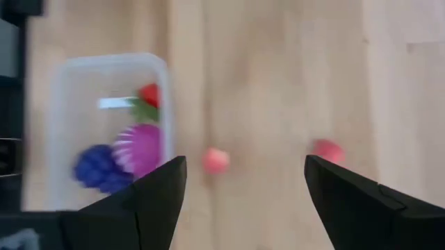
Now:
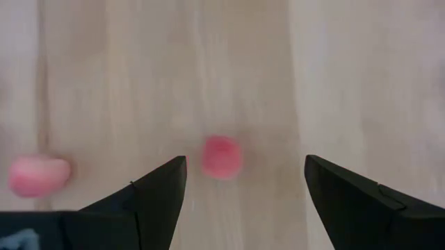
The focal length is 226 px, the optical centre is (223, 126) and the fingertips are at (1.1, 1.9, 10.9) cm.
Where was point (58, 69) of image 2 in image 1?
[218, 92]
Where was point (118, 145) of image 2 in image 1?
[258, 144]
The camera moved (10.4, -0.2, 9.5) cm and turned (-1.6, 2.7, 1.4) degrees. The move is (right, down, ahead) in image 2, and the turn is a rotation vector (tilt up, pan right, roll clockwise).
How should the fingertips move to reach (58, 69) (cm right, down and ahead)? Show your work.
In image 1: (218, 92)
Lens distortion: small
Corrected for the turn = (218, 92) rotated by (1.6, -2.7, -1.4) degrees = (206, 86)
Shift in x = 206 − 58 = 148 px
Pixels from centre = 206 − 223 = -17 px
Depth = (focal length × move right − pixels from centre × move ahead) ÷ shift = (226 × 10.4 − (-17) × 9.5) ÷ 148 = (2350.4 − (-161.5)) ÷ 148 = 2511.9 ÷ 148 = 17.0 cm
Right of the camera ≈ -12.6 cm
Down from the camera ≈ -4.4 cm
From the fingertips = (right, down, depth) − fingertips = (-12.6, -4.4, 17.0) − (1.1, 1.9, 10.9) = (-13.7, -6.3, 6.1) cm
Between the fingers? no
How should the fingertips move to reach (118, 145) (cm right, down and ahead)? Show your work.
In image 1: (258, 144)
Lens distortion: small
Corrected for the turn = (258, 144) rotated by (1.6, -2.7, -1.4) degrees = (247, 137)
Shift in x = 247 − 118 = 129 px
Pixels from centre = 247 − 223 = 24 px
Depth = (focal length × move right − pixels from centre × move ahead) ÷ shift = (226 × 10.4 − 24 × 9.5) ÷ 129 = (2350.4 − 228) ÷ 129 = 2122.4 ÷ 129 = 16.5 cm
Right of the camera = (x − centre x) × depth ÷ focal length = (118 − 223) × 16.5 ÷ 226 = -7.7 cm
Down from the camera = (y − centre y) × depth ÷ focal length = (145 − 126) × 16.5 ÷ 226 = 1.4 cm
From the fingertips = (right, down, depth) − fingertips = (-7.7, 1.4, 16.5) − (1.1, 1.9, 10.9) = (-8.8, -0.5, 5.6) cm
Between the fingers? no
